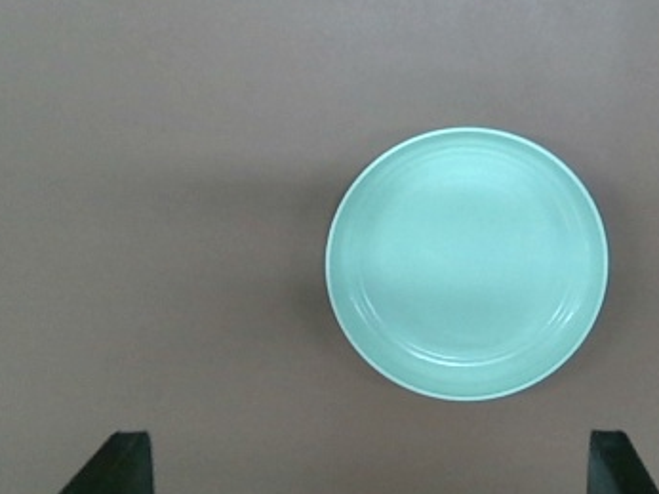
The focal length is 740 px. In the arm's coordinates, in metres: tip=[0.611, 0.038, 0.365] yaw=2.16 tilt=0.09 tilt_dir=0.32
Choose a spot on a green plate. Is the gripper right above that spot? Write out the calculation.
Green plate: pixel (465, 256)
Going straight down, the gripper lands at: (416, 168)
Gap right in the image ~ 0.034 m
Gap up in the image ~ -0.066 m
Image right, in the arm's axes = (cos(yaw), sin(yaw)) = (cos(2.16), sin(2.16)) = (-0.556, 0.831)
Image up, in the arm's axes = (-sin(yaw), cos(yaw)) = (-0.831, -0.556)
Move = gap right * image right + gap up * image up = 0.034 * (-0.556, 0.831) + (-0.066) * (-0.831, -0.556) = (0.036, 0.065) m
Goal = tip + move = (0.611, 0.038) + (0.036, 0.065) = (0.647, 0.103) m
Length of the move = sqrt(0.036**2 + 0.065**2) = 0.074 m
Lined up (within 0.02 m)? 0.074 >= 0.02, so no
